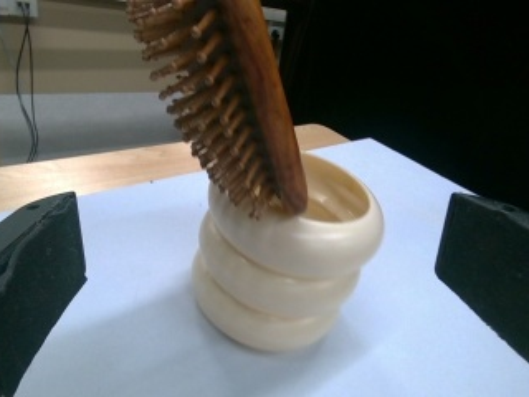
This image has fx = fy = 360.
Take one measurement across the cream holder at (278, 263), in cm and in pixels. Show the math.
Physical span ~ 12.5 cm
Opposite edges: (226, 332), (326, 161)
Span in the image = sqrt((326 - 226)**2 + (332 - 161)**2) = 198 px
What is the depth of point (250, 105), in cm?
12.0
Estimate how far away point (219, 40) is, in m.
0.09
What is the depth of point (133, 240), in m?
0.28
